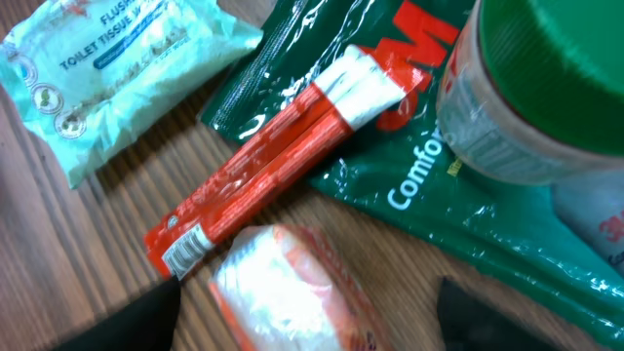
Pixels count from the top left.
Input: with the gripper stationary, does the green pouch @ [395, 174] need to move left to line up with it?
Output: Yes
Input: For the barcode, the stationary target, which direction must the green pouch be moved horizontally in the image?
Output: Left
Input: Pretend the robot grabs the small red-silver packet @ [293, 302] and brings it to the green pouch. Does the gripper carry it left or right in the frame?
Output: Right
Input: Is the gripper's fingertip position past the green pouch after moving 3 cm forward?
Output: No
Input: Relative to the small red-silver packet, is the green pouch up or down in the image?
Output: Up
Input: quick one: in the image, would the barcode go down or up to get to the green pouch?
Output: Up
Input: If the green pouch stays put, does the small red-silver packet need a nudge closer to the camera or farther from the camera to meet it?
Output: Farther
